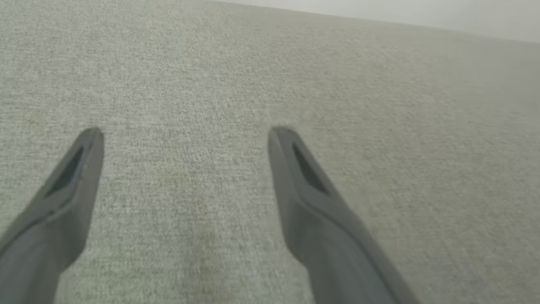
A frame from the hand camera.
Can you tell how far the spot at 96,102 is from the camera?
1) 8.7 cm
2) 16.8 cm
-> 2) 16.8 cm
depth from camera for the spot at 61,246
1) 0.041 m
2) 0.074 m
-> 2) 0.074 m
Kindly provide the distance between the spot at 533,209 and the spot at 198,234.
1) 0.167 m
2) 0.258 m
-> 1) 0.167 m
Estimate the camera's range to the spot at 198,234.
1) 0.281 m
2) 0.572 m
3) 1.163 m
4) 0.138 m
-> 4) 0.138 m
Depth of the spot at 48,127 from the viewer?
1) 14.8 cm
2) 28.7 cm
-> 1) 14.8 cm
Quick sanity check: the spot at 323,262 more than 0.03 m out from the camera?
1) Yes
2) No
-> 1) Yes
